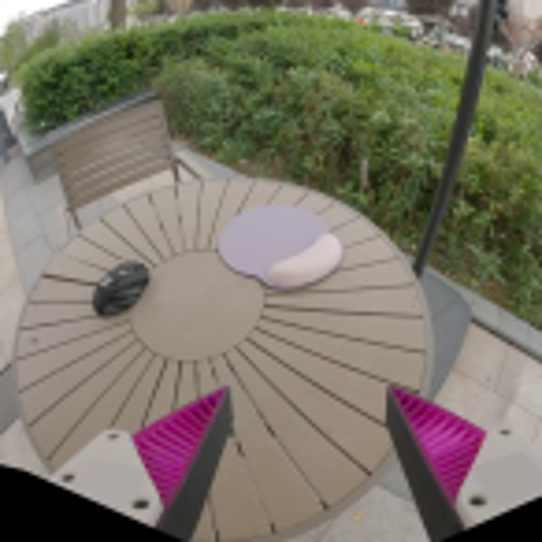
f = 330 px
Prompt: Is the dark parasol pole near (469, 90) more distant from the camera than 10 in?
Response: Yes

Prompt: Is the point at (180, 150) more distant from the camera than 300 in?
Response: No

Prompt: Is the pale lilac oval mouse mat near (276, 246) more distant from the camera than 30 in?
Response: No

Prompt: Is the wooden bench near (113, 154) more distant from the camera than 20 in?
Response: Yes

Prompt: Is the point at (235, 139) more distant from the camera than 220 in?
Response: No

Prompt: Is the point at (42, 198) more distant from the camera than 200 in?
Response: No

